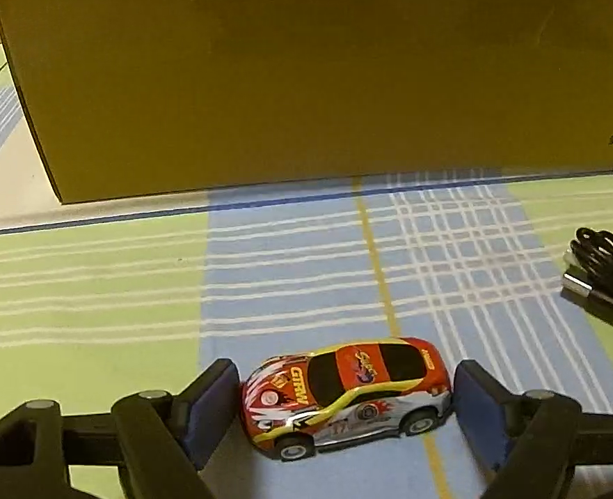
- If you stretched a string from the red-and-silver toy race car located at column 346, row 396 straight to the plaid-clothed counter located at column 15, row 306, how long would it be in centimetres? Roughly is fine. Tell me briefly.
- Roughly 15 cm in a straight line.
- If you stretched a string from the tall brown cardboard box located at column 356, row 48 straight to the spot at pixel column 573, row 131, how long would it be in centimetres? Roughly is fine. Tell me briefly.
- Roughly 12 cm in a straight line.
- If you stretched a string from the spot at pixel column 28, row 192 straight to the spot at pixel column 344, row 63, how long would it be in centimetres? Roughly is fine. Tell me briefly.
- Roughly 18 cm in a straight line.
